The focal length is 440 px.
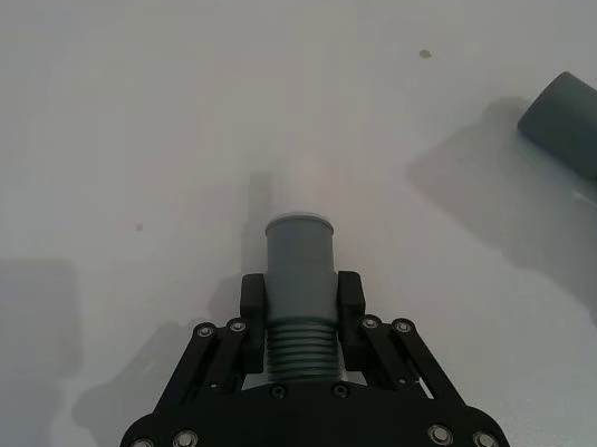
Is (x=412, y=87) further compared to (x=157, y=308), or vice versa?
(x=412, y=87)

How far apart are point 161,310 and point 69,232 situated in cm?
5.2

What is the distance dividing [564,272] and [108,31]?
237 millimetres

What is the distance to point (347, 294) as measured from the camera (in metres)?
0.154

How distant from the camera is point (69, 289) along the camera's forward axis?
16.7 centimetres

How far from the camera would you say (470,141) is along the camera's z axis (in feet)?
0.668

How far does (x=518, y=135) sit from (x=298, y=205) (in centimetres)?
10.9

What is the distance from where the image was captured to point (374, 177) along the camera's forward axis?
194 millimetres

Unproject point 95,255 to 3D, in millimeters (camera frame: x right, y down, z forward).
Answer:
(-82, 13, 173)

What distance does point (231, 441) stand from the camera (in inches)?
3.69

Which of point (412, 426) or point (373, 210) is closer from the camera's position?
point (412, 426)

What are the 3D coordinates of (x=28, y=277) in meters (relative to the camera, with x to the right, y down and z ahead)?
(-0.106, 0.021, 0.168)

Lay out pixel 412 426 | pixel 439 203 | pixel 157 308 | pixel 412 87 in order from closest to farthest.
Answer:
pixel 412 426 < pixel 157 308 < pixel 439 203 < pixel 412 87

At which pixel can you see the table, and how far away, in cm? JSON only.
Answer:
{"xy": [97, 138], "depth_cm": 19.5}

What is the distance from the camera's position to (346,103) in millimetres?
210

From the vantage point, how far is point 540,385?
15.7cm

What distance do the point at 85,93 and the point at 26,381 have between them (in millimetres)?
130

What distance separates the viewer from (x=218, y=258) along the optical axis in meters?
0.176
